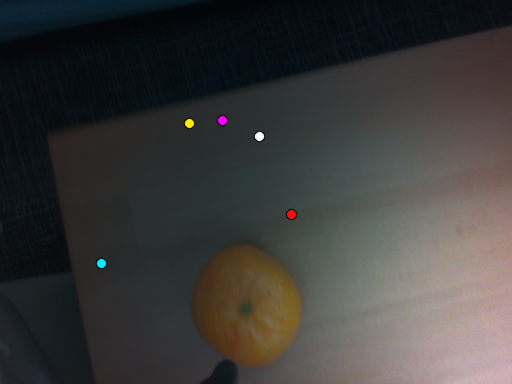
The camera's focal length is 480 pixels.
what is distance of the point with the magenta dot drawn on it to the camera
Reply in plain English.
It's 25.3 centimeters away.
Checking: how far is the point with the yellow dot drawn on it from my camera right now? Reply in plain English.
25.3 centimeters from the camera.
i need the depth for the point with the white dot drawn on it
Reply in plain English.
The point with the white dot drawn on it sits about 25.3 centimeters away.
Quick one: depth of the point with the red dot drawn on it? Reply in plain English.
It's roughly 25.1 centimeters from the lens.
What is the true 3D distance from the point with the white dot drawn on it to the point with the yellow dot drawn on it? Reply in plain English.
Estimated: 3.7 centimeters.
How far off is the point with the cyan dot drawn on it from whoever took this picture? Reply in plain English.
24.8 centimeters or so.
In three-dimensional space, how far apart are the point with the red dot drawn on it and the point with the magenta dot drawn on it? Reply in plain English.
~6.1 centimeters
